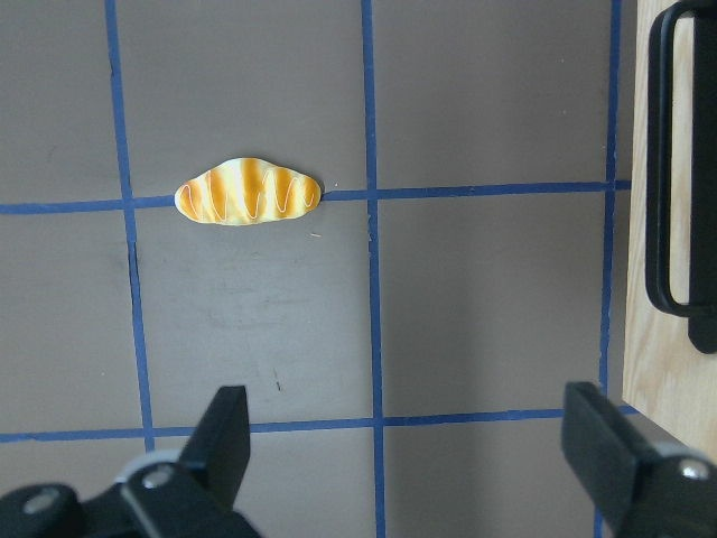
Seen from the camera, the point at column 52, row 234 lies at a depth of 20.2 inches.
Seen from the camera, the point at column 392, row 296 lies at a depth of 21.1 inches.
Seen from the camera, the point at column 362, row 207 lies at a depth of 20.5 inches.
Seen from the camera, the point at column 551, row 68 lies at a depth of 20.0 inches.
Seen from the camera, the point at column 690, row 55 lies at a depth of 12.4 inches.
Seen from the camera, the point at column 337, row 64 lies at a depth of 19.7 inches.
